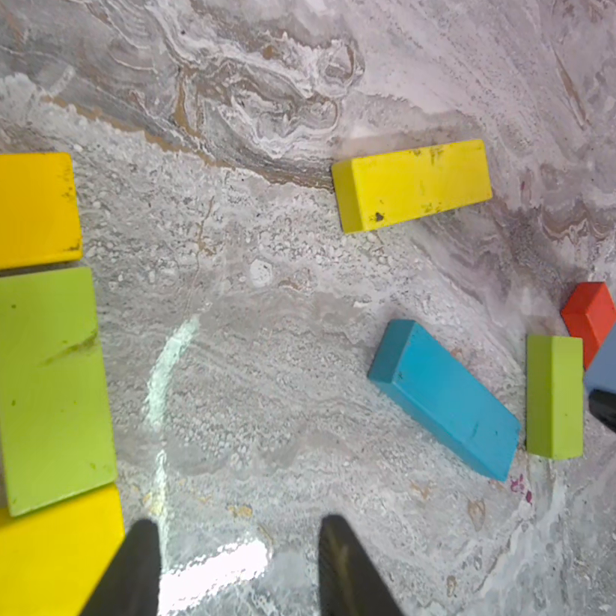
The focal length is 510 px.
Check whether the width of the blue block at (418, 373) is under 0.065 m. Yes or no?
yes
